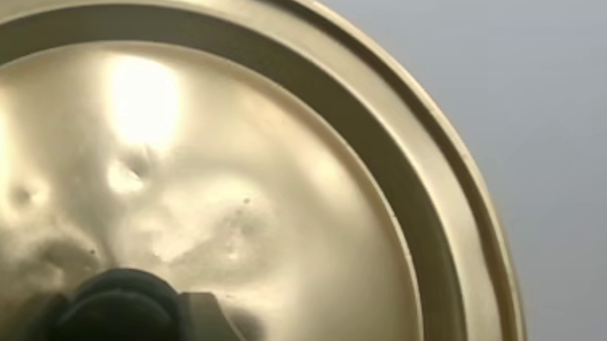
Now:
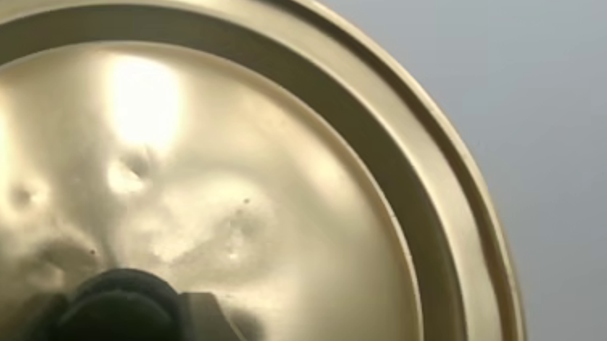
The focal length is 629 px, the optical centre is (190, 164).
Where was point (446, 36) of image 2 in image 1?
[448, 36]
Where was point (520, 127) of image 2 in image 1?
[523, 127]
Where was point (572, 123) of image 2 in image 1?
[575, 122]
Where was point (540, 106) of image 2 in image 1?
[542, 106]
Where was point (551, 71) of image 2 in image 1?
[553, 70]
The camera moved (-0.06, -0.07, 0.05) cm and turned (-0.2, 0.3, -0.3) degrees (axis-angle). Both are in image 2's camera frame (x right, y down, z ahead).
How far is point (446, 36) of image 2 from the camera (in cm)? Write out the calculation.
In image 1: (448, 36)
Lens distortion: small
Corrected for the turn = (448, 36) rotated by (0.2, -0.3, 0.3) degrees = (445, 35)
Shift in x = 445 - 446 = -1 px, too small to triangulate
Depth ~ 29.9 cm
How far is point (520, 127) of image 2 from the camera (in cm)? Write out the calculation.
In image 1: (523, 127)
Lens distortion: small
Corrected for the turn = (523, 127) rotated by (0.2, -0.3, 0.3) degrees = (519, 127)
Shift in x = 519 - 520 = -1 px, too small to triangulate
Depth ~ 28.0 cm
